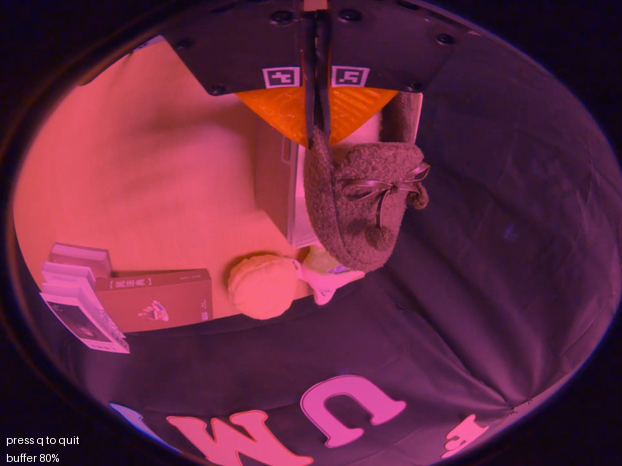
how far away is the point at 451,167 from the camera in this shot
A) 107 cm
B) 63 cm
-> B
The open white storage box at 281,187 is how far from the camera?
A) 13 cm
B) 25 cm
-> B
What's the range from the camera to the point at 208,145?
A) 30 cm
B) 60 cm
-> A
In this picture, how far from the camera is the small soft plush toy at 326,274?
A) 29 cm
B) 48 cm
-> B
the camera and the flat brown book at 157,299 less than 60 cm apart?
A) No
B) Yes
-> B
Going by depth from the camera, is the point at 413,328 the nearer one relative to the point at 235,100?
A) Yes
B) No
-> B
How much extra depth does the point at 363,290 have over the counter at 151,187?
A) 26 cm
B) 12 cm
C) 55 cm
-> C
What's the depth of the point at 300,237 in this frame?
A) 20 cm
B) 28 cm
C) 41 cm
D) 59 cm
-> B
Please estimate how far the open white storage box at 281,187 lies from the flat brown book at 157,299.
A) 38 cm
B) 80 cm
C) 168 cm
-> A
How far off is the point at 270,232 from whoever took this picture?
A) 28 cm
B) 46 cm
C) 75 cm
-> B
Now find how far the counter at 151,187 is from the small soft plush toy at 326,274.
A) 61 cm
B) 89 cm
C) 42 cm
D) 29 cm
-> C
